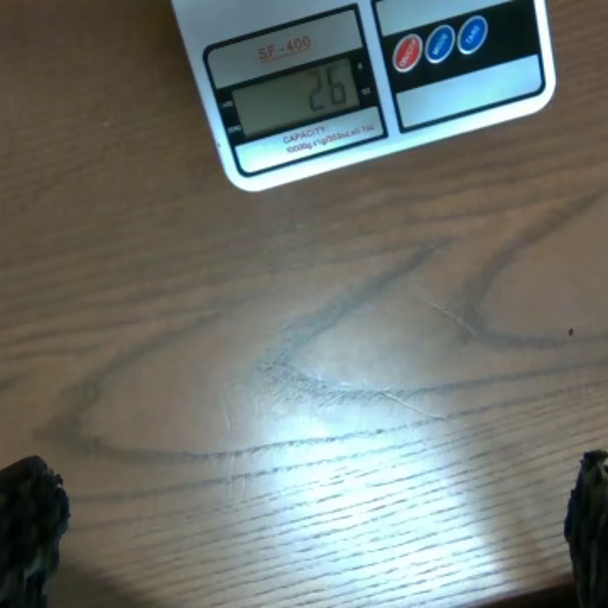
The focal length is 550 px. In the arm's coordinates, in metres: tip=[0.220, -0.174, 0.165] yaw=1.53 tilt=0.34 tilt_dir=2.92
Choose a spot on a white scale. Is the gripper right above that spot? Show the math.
White scale: at (358, 85)
Going straight down, the gripper lands at: (297, 329)
Gap right in the image ≈ 0.027 m
Gap up in the image ≈ 0.109 m
Image right, in the arm's axes = (cos(yaw), sin(yaw)) = (cos(1.53), sin(1.53)) = (0.041, 0.999)
Image up, in the arm's axes = (-sin(yaw), cos(yaw)) = (-0.999, 0.041)
Move = gap right · image right + gap up · image up = 0.027 · (0.041, 0.999) + 0.109 · (-0.999, 0.041) = (-0.108, 0.031) m
Target = tip + move = (0.220, -0.174) + (-0.108, 0.031) = (0.112, -0.143) m
Length of the move = √((-0.108)² + 0.031²) = 0.112 m
Lined up (within 0.02 m)? 0.112 ≥ 0.02, so no
